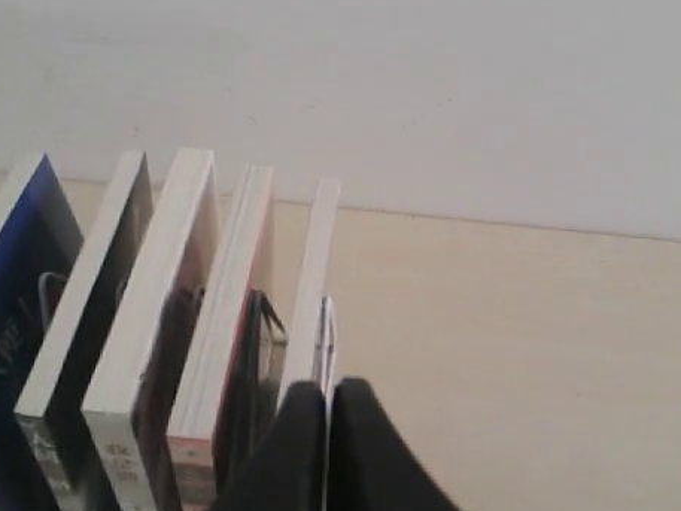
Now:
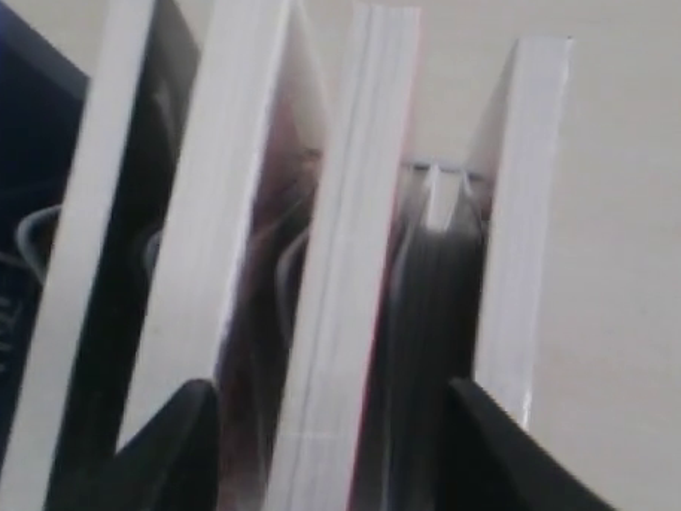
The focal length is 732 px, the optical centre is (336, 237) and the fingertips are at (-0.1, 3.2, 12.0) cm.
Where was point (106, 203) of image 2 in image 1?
[101, 257]
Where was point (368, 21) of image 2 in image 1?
[247, 175]
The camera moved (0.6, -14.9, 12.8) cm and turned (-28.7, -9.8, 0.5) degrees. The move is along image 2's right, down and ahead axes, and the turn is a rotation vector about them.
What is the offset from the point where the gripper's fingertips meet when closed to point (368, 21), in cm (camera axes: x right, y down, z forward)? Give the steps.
In image 1: (247, 175)
Lens distortion: small
Without the rotation = (247, 175) rotated by (28.7, 9.8, -0.5) degrees = (368, -247)
Parallax in y = -247 - 21 = -268 px
Pixels from centre = -247 - 237 = -484 px
Depth = (focal length * move down - pixels from centre * move ahead) / parallax = (732 * (-14.9) - (-484) * 12.8) / (-268) = (-10906.8 - (-6195.2)) / (-268) = -4711.6 / (-268) = 17.6 cm
Right of the camera = (x - centre x) * depth / focal length = (368 - 336) * 17.6 / 732 = 0.8 cm
Down from the camera = (y - centre y) * depth / focal length = (21 - 237) * 17.6 / 732 = -5.2 cm
From the fingertips = (right, down, depth) - fingertips = (0.8, -5.2, 17.6) - (-0.1, 3.2, 12.0) = (0.9, -8.4, 5.6) cm
Would the fingertips close on that exact spot? no
